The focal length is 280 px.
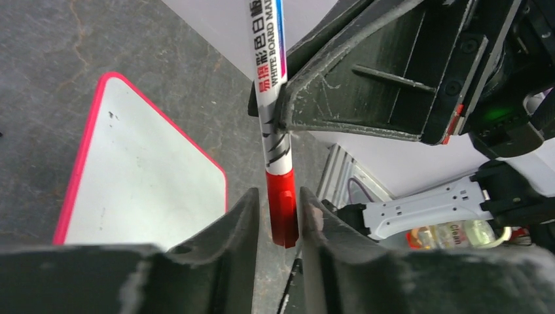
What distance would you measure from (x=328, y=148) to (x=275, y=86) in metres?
0.779

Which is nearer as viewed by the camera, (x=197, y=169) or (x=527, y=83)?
(x=527, y=83)

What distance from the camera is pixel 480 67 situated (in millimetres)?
126

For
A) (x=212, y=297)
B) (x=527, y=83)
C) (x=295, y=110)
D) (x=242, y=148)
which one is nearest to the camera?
(x=212, y=297)

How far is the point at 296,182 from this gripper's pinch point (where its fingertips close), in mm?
536

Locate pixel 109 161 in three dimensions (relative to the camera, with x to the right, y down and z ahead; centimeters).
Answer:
(-16.2, 0.3, 26.4)

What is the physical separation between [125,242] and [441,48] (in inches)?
11.34

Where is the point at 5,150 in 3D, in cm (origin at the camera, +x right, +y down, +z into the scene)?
(-37.3, -1.1, 37.8)

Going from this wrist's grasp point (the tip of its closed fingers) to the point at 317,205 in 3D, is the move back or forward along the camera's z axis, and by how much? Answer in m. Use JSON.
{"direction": "back", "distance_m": 0.034}

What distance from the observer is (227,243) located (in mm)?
80

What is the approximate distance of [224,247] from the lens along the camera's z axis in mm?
77

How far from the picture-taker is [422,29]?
12.5 centimetres

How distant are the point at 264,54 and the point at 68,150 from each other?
1.527ft

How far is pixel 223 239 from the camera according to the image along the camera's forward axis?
0.276 ft

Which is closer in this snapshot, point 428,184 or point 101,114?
point 101,114

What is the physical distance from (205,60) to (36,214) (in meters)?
0.455

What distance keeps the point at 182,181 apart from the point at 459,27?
346 millimetres

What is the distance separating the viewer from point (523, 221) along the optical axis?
39.0cm

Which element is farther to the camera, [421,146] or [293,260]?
[421,146]

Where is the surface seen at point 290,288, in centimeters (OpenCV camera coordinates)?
(1.8, 25.5, 55.1)

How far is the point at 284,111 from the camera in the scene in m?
0.089

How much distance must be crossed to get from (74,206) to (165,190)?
121 millimetres

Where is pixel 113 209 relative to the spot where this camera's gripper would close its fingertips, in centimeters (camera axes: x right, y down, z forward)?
(-15.2, 2.8, 10.8)

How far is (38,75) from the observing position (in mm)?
442

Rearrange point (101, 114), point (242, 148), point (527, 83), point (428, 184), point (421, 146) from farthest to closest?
point (428, 184) → point (421, 146) → point (242, 148) → point (101, 114) → point (527, 83)

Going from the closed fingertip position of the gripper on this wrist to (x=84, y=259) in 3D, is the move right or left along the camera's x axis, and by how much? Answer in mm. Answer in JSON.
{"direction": "left", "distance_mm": 23}

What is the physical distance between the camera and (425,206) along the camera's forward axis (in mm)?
472
